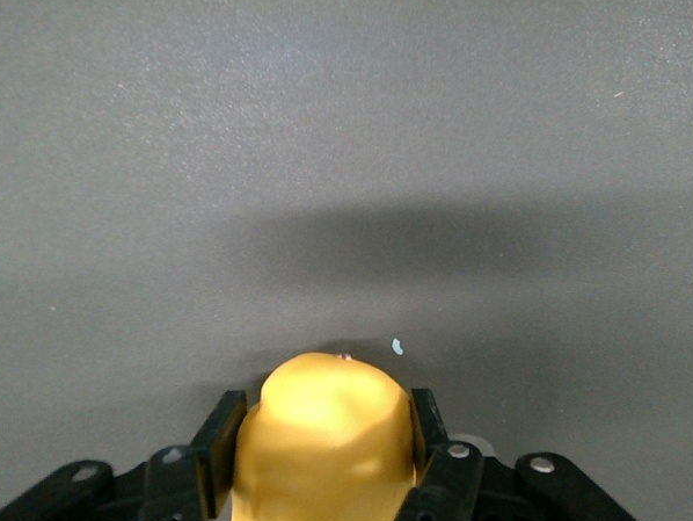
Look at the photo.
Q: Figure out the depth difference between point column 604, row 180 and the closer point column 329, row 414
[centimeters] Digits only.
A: 2.5
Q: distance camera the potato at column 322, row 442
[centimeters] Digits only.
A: 13.0
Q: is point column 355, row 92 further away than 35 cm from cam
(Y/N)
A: N.
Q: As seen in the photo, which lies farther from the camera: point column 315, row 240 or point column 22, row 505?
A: point column 315, row 240
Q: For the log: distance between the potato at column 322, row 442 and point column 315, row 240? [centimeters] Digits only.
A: 6.9
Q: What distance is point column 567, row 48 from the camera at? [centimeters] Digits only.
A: 15.1
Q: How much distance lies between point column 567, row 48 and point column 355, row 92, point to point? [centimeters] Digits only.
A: 7.4
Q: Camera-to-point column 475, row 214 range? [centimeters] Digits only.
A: 16.2
